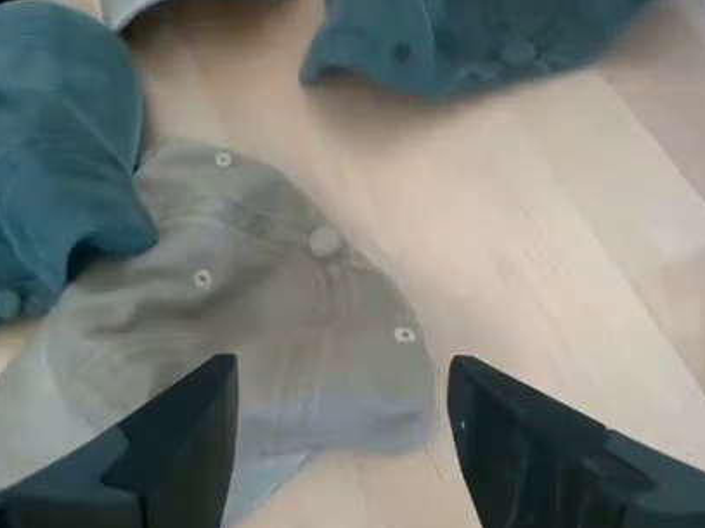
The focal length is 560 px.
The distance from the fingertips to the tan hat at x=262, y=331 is 137 mm.
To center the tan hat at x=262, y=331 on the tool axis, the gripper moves 25 mm to the left and 44 mm down.
